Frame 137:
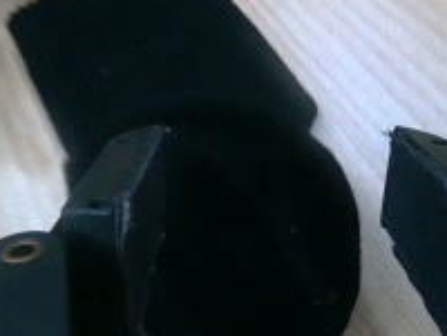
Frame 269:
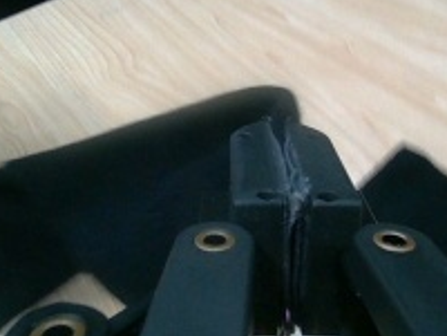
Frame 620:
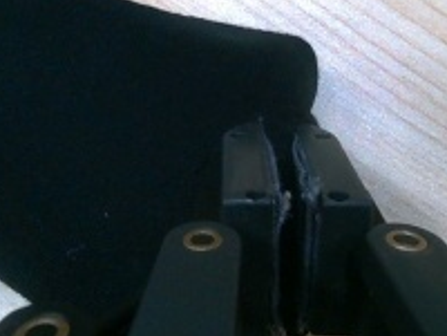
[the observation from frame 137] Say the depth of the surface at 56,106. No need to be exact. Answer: 17 cm.
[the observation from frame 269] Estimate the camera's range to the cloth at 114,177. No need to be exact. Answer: 37 cm.
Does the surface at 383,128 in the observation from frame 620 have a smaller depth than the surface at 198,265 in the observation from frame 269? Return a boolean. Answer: False
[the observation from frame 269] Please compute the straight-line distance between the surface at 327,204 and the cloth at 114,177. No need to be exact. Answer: 31 cm.
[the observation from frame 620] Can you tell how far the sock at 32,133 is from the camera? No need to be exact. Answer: 12 cm.
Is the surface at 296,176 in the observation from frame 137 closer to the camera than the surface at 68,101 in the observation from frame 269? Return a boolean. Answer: True
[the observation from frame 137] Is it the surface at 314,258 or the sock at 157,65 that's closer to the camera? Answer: The surface at 314,258.
